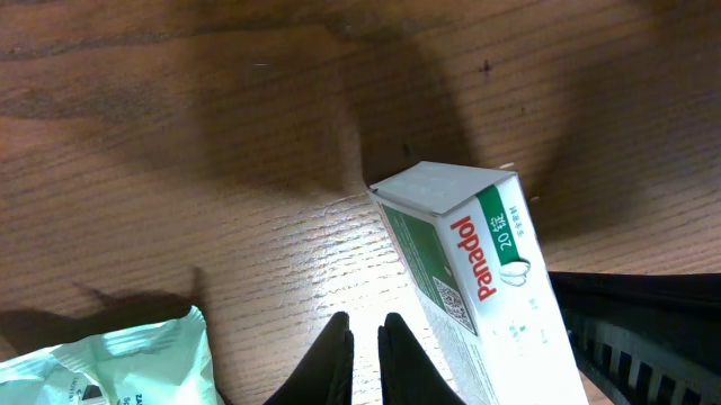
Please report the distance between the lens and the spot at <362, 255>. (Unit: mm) 139
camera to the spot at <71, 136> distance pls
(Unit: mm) 119
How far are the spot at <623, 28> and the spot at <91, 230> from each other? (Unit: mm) 199
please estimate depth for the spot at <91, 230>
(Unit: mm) 128
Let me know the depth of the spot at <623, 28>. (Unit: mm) 125
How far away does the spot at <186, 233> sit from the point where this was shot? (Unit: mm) 131
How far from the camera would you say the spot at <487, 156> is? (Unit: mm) 133
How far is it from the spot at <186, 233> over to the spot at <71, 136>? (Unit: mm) 48
